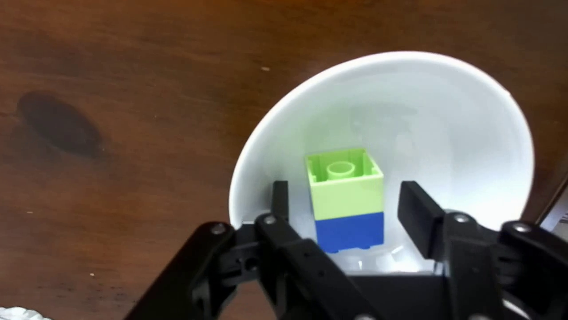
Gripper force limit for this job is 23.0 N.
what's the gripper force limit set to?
The gripper force limit is 23.0 N.
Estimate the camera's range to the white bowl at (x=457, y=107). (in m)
0.142 m, roughly.
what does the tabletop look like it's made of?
dark brown wood
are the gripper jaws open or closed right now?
The jaws are open, with a gap between the two fingers.
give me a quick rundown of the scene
A white bowl sits on a dark brown wooden table with a light green block and a blue block stacked inside it. Black gripper fingers reach in from the bottom of the frame. A bit of something white shows at the lower left corner.
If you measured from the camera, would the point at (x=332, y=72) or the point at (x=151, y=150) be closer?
Should be the point at (x=332, y=72).
